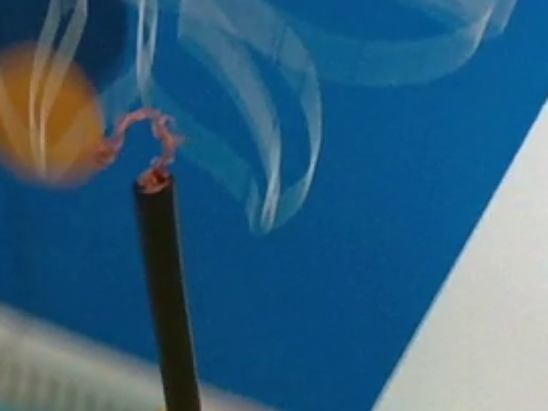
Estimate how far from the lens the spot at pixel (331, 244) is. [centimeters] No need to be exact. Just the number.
35
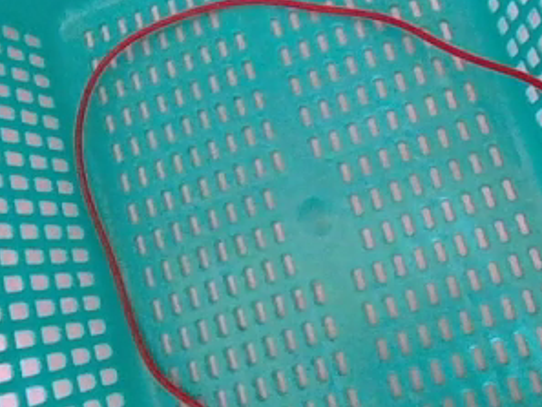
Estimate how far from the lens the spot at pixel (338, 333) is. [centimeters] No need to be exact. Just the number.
31
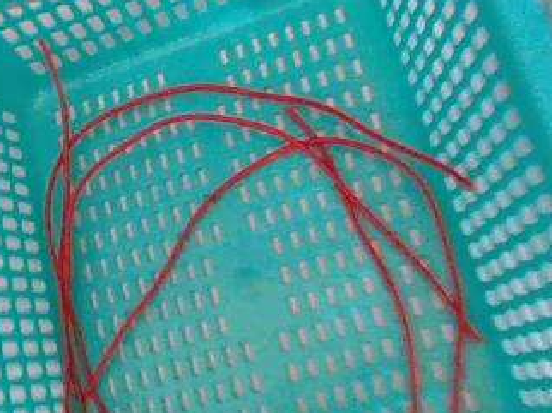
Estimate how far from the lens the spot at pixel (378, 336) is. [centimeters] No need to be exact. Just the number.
31
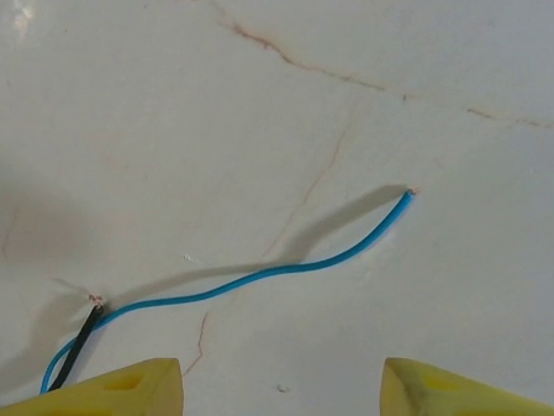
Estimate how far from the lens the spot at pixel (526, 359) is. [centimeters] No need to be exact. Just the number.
11
